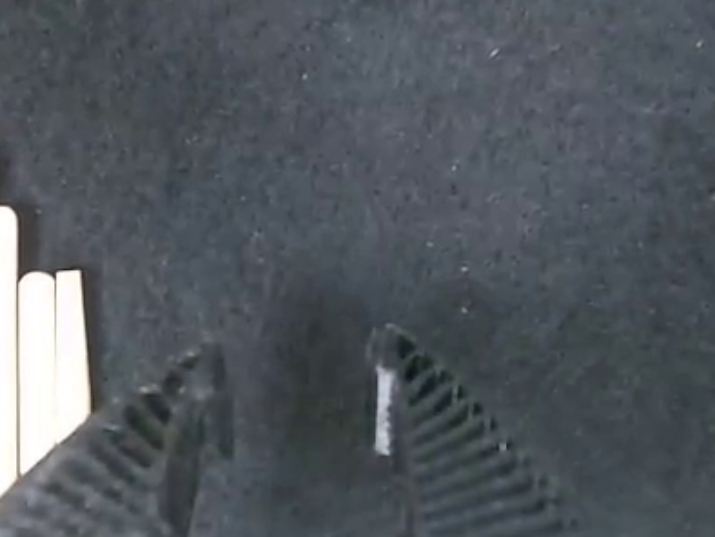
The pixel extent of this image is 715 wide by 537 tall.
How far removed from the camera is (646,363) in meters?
0.155

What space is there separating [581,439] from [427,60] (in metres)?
0.074

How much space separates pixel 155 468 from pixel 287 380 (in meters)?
0.048

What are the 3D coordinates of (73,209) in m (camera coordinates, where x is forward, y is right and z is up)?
(0.141, -0.050, 0.010)

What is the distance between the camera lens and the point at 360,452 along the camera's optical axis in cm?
14.8

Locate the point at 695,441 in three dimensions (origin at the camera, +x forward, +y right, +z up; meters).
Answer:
(0.156, 0.061, -0.031)

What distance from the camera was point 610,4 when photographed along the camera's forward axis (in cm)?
15.3

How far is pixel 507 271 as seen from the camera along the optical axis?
0.151m

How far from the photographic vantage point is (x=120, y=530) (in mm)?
91

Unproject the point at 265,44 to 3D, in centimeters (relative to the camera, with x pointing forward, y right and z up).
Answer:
(14.5, -1.6, 4.0)

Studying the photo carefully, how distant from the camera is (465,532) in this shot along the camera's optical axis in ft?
0.314

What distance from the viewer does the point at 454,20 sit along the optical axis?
0.149m

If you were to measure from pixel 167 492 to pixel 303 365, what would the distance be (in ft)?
0.164

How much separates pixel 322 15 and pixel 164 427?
0.079 meters

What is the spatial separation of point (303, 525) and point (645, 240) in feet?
0.263

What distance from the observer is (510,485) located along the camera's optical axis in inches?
4.08

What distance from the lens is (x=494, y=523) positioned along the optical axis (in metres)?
0.097

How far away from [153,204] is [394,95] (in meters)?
0.047
